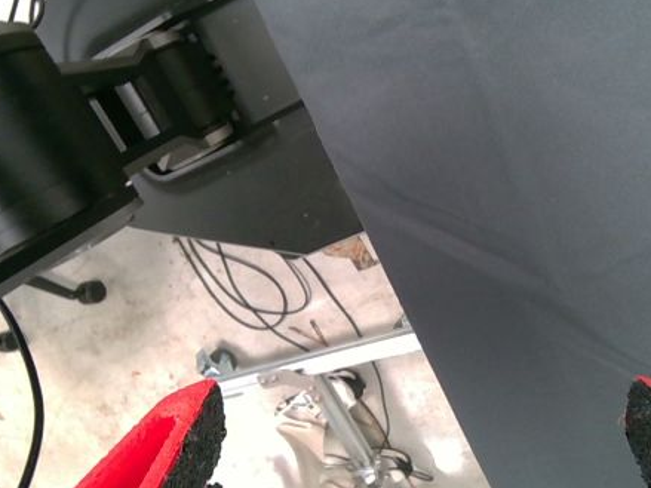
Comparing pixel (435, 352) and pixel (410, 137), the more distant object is pixel (435, 352).
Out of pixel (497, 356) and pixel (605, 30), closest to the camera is pixel (605, 30).
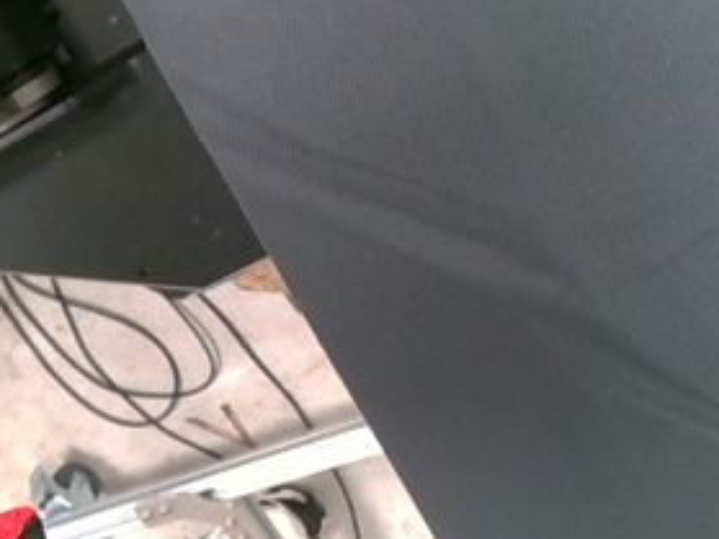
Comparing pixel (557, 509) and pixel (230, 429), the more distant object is pixel (230, 429).
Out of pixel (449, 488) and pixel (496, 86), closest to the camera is pixel (496, 86).
